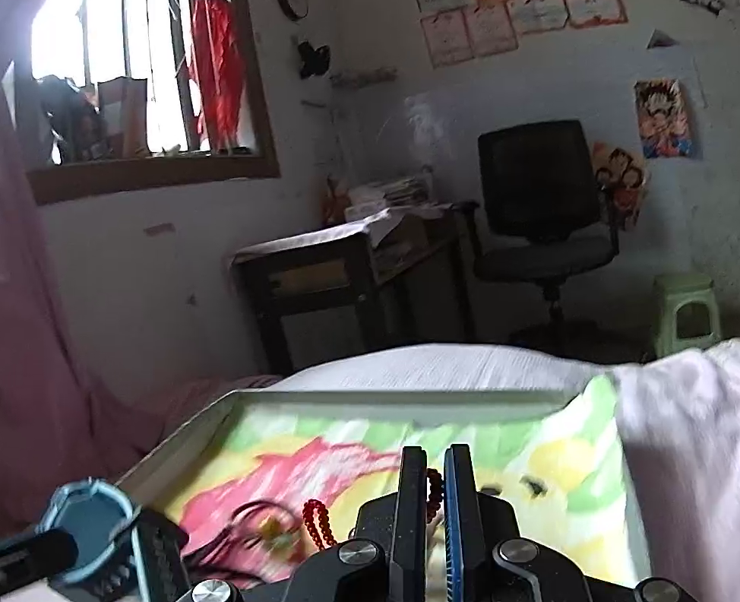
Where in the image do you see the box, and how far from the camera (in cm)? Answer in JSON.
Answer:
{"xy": [393, 398], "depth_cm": 41.5}

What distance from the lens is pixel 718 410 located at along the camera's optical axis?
0.335 metres

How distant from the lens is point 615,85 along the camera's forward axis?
66.98 inches

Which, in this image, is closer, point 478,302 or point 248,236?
point 248,236

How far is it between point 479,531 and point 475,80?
2171 mm

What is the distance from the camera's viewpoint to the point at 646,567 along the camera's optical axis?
0.161m

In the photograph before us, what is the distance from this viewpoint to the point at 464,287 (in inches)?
84.53

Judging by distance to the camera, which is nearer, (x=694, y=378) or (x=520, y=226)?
(x=694, y=378)

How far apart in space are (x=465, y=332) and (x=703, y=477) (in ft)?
6.300

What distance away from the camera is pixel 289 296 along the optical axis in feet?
3.907

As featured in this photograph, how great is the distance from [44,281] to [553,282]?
1.501 metres

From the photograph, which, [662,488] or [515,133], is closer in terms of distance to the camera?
[662,488]

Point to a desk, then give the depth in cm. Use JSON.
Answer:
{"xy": [347, 277], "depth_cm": 111.2}

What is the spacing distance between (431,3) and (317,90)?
29.06 inches

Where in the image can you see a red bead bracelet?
(320, 524)

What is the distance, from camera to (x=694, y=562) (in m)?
0.191

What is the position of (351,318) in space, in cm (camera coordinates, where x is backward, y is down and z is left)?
(-170.6, 6.5, 6.8)

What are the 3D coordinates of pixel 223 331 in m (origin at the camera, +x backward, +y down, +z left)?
(-1.147, 0.073, 0.373)

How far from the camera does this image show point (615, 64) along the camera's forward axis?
1676 millimetres

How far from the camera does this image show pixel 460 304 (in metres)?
2.153
